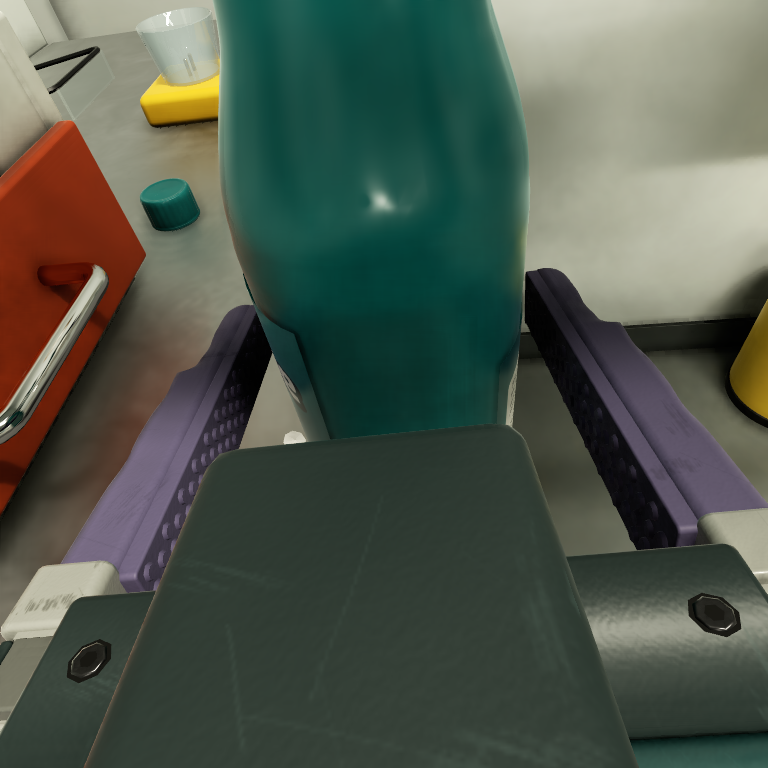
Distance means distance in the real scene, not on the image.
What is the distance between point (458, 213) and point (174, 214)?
1.261ft

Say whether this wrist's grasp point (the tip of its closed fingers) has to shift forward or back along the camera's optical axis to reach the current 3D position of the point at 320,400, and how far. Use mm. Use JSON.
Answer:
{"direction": "back", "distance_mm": 58}

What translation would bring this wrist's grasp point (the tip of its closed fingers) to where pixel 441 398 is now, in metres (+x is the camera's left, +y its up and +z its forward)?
(-0.008, -0.026, -0.062)

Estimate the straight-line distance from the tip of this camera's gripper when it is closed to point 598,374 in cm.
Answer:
7.3

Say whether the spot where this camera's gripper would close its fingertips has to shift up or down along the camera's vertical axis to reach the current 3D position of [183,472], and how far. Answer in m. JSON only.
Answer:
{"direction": "down", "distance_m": 0.040}

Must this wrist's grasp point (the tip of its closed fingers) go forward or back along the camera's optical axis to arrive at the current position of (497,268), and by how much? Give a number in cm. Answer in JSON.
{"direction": "back", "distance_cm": 7.8}

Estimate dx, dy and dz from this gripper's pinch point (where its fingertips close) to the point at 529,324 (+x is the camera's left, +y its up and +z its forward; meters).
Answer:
(-0.041, -0.005, -0.006)

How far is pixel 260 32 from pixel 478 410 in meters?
0.08

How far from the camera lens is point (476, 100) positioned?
3.06 inches

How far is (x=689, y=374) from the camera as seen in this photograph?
1331mm

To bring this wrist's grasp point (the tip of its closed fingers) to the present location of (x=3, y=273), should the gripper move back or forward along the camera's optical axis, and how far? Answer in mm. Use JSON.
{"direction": "forward", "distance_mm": 71}

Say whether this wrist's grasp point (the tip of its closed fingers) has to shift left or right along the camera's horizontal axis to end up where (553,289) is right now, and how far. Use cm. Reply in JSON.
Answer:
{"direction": "right", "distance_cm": 4.3}

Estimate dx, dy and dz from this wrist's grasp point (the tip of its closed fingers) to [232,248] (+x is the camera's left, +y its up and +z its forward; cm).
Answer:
(11.4, 7.6, 22.0)

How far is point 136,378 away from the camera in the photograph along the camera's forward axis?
1.011 ft

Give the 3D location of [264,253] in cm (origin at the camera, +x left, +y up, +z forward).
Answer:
(1.9, 2.1, 8.6)

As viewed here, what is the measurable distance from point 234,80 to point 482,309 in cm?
5.3

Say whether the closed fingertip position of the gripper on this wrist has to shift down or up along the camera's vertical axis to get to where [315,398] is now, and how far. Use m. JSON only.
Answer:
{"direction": "down", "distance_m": 0.026}

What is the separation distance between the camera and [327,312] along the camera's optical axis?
0.09 m

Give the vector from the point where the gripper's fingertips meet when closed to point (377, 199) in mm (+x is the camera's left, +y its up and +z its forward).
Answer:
(4, 4, -90)

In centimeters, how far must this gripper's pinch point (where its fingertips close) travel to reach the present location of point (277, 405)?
13.3
